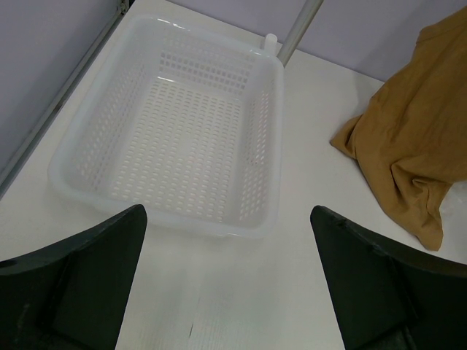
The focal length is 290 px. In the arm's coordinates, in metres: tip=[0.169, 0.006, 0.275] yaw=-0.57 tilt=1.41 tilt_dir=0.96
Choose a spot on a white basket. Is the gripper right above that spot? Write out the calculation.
White basket: pixel (174, 131)
Where the gripper would land: (178, 292)
Offset right in the image ≈ -0.037 m
Offset up in the image ≈ 0.256 m
Image right, in the arm's axes = (cos(yaw), sin(yaw)) = (cos(-0.57), sin(-0.57)) = (0.842, -0.540)
Image up, in the arm's axes = (-sin(yaw), cos(yaw)) = (0.540, 0.842)
Move = offset right × image right + offset up × image up = -0.037 × (0.842, -0.540) + 0.256 × (0.540, 0.842) = (0.107, 0.236) m
Target = tip + move = (0.169, 0.006) + (0.107, 0.236) = (0.276, 0.242) m
Distance to move = √(0.107² + 0.236²) = 0.259 m
Lined up (within 0.02 m)? 0.259 ≥ 0.02, so no
